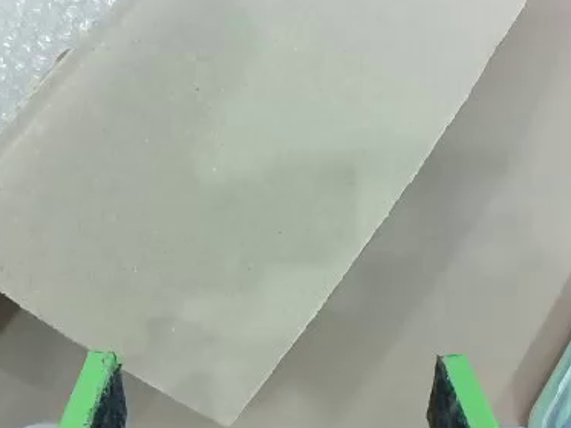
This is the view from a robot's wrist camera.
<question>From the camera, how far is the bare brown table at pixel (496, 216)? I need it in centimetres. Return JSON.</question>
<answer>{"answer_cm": 25.4}</answer>
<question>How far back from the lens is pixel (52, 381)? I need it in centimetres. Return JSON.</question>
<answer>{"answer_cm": 24.7}</answer>
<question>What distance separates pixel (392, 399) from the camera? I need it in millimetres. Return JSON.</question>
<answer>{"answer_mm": 240}</answer>
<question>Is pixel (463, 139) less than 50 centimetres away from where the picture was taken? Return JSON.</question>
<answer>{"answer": true}</answer>
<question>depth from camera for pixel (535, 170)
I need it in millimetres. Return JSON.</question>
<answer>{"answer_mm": 258}</answer>
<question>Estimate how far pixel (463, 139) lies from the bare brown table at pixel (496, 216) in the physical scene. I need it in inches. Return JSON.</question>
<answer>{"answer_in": 1.6}</answer>
